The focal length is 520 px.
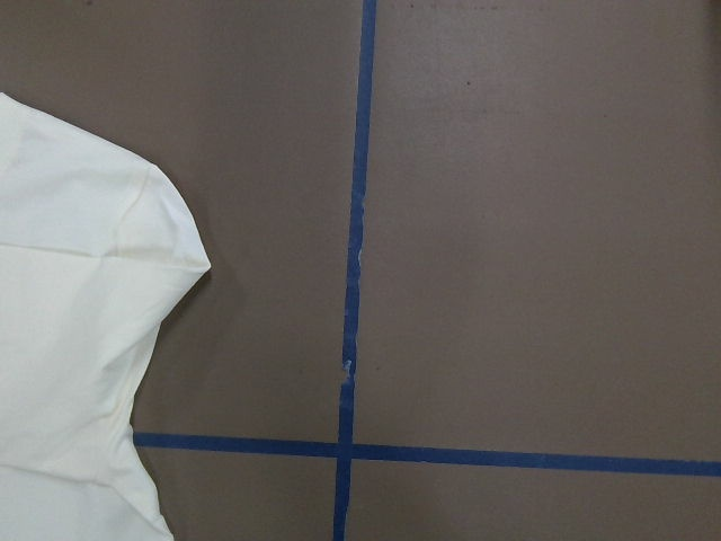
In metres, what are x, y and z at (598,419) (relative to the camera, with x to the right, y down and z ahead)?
(0.162, 0.103, 0.355)

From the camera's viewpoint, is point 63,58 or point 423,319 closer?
point 423,319

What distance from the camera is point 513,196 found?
37.2cm

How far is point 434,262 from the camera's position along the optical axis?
1.213 feet

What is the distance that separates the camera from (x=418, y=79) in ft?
1.26

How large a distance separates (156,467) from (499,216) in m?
0.30

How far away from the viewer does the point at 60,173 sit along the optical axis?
387 millimetres

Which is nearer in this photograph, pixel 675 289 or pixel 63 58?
pixel 675 289

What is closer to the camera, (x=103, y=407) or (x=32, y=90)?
(x=103, y=407)

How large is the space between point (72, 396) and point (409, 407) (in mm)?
238

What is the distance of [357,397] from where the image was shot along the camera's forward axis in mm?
363

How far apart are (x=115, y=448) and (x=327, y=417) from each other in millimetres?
148

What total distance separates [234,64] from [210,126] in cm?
5.1

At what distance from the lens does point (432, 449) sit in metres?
0.36

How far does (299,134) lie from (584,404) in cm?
27.7

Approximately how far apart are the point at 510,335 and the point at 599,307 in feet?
0.21

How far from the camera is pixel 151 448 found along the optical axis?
14.40 inches

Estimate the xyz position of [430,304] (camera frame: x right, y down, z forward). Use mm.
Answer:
(49, 25, 367)

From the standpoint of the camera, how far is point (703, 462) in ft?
1.15

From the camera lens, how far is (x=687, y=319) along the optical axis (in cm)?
35.9

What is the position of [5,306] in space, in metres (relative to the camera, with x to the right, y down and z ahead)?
(-0.261, 0.027, 0.379)
